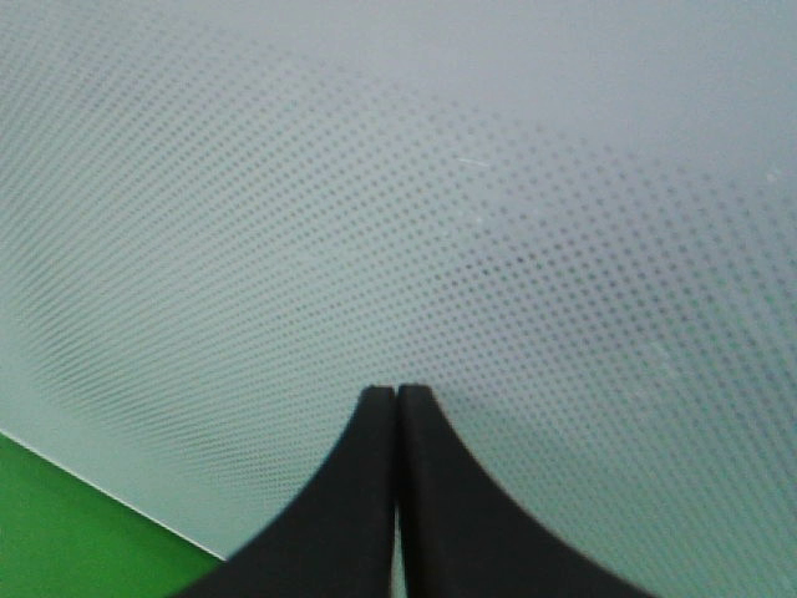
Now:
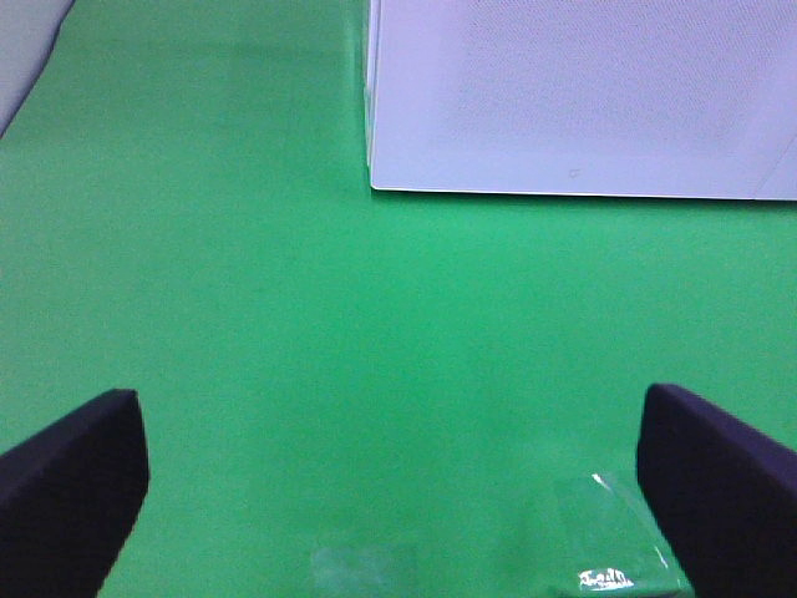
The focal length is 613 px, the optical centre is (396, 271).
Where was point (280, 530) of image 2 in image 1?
out of view
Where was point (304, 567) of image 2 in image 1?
out of view
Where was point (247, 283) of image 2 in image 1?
out of view
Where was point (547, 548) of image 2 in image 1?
out of view
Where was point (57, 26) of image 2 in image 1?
out of view
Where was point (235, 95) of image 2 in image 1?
out of view
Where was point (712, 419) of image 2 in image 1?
on the gripper
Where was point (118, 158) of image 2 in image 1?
out of view
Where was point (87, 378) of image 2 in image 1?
out of view
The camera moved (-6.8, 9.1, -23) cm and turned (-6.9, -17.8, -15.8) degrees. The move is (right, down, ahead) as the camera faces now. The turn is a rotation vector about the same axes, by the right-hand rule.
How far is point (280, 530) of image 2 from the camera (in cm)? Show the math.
Same point in image 1: out of view, so can't triangulate
Estimated depth ≈ 33.2 cm
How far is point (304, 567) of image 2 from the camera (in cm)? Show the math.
Same point in image 1: out of view, so can't triangulate
Estimated depth ≈ 32.0 cm
